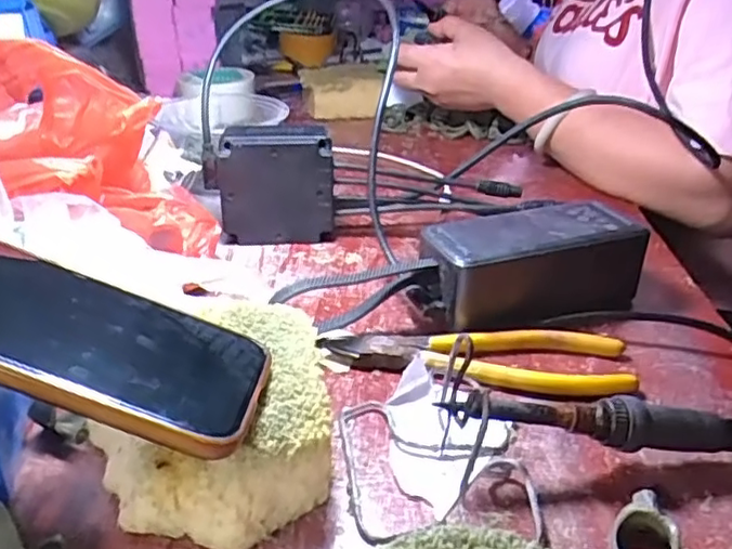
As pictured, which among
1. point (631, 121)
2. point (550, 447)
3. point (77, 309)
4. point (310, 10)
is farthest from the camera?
point (310, 10)

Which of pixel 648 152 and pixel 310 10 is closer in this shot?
pixel 648 152

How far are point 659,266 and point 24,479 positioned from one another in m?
0.40

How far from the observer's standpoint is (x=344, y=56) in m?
1.02

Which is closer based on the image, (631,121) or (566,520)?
(566,520)

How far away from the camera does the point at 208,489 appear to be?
0.802 ft

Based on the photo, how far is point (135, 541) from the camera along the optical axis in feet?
0.84

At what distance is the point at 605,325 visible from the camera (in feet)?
1.27

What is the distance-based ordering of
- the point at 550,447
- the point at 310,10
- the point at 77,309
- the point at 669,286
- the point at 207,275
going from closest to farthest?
the point at 77,309 < the point at 550,447 < the point at 207,275 < the point at 669,286 < the point at 310,10

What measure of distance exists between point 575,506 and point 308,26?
0.89 m

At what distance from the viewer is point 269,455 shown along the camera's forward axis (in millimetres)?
249

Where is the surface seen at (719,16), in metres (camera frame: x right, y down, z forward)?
(0.252, -0.184, 0.484)

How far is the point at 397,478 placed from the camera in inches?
11.30

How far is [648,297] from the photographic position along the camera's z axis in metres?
0.43

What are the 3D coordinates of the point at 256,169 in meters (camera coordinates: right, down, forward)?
(-0.075, -0.072, 0.458)

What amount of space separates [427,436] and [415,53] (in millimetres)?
444

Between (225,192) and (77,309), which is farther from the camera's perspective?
(225,192)

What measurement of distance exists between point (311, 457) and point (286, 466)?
1.0 cm

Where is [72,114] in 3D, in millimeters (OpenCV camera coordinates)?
(-163, -89, 370)

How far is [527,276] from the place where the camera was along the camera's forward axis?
1.249 feet

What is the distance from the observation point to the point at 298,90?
80.7 centimetres

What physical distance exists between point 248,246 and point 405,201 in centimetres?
11.7

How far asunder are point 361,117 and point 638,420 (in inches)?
21.68
